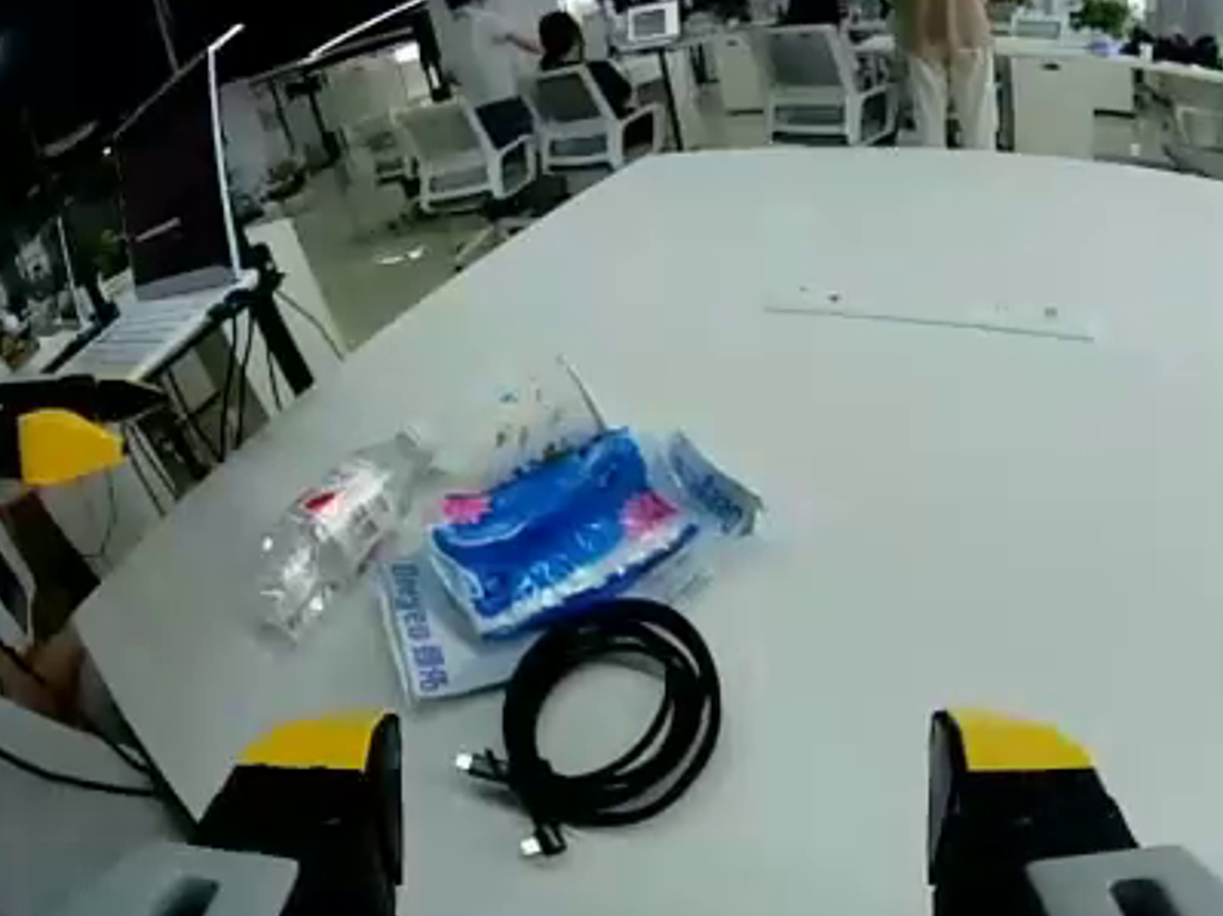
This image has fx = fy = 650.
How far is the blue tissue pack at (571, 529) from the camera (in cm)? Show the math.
Physical span: about 16.0 cm
Edge pixels: (442, 583), (717, 470)
Span in pixels = sqrt((717 - 442)^2 + (583 - 470)^2) = 297 px
Distance = focal length * physical span / span in pixels = 650 * 16.0 / 297 = 35.0 cm
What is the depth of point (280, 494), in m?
0.484
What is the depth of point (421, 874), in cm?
21.7
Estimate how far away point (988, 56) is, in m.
1.979
